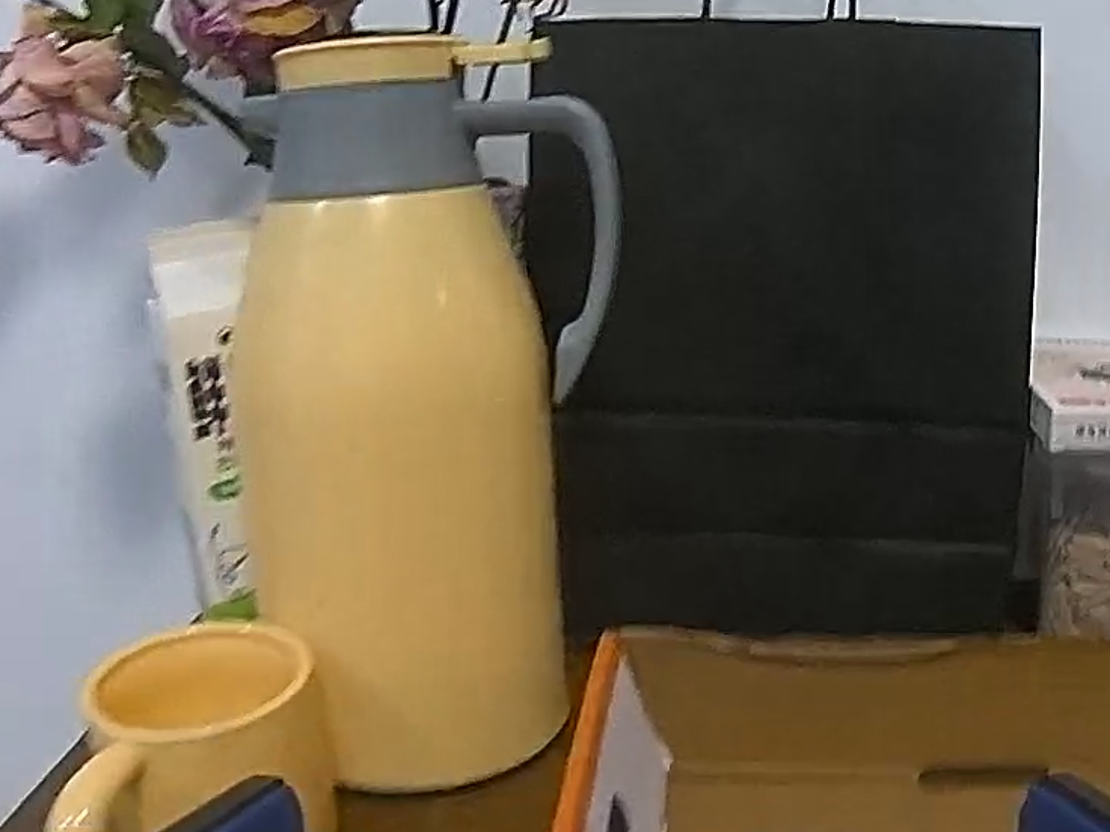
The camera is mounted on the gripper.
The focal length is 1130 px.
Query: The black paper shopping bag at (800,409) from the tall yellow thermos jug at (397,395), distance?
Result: I get 22.1 centimetres.
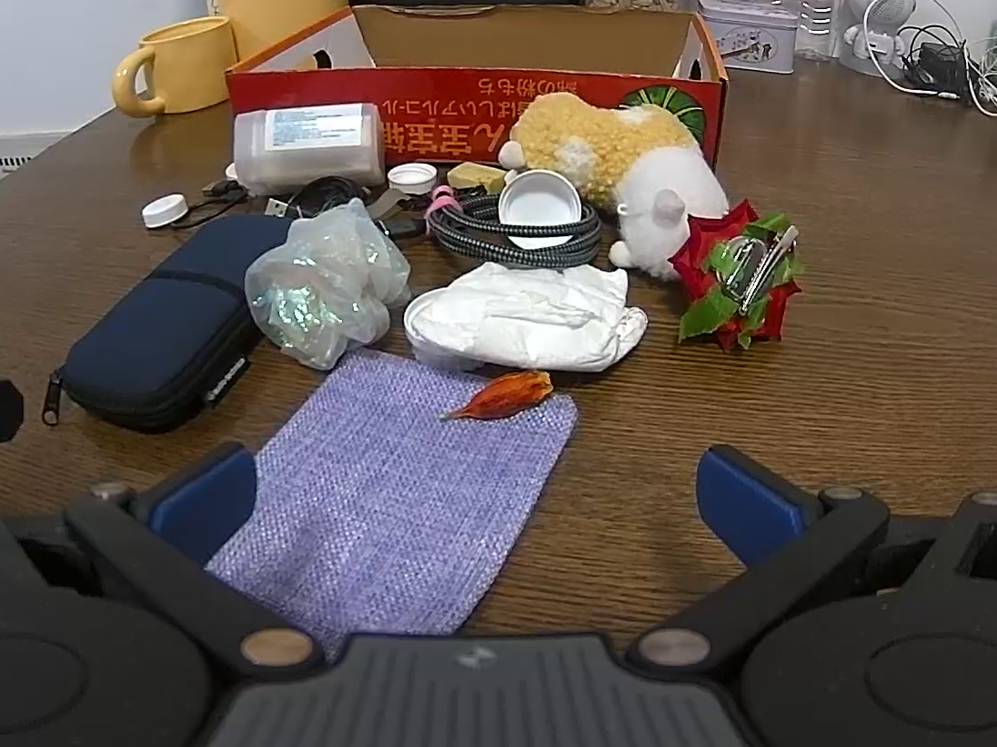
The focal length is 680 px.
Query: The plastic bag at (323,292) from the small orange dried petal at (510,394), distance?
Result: I get 8.1 centimetres.
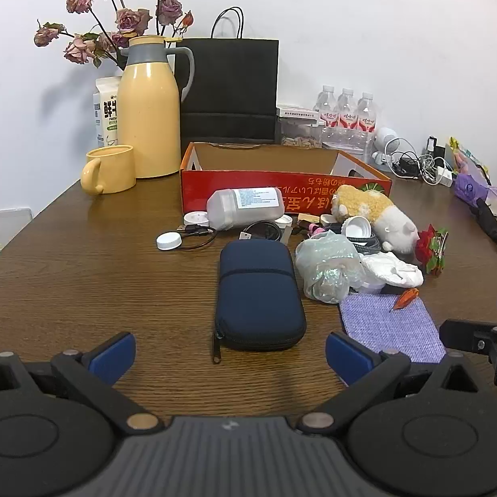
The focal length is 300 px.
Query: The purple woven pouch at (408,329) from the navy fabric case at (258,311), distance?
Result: I get 14.4 centimetres.
